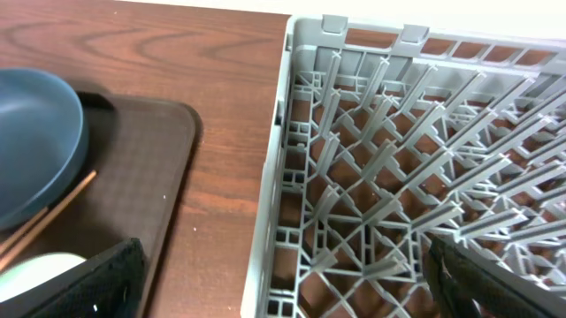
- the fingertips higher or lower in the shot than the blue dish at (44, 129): lower
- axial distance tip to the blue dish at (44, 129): 26.3 cm
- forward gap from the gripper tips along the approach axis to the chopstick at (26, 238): 15.8 cm
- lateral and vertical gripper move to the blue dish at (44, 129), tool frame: 29.6 cm left / 4.4 cm down
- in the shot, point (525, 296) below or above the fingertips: below
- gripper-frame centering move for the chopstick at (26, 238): 26.2 cm left / 12.7 cm down
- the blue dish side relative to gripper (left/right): left
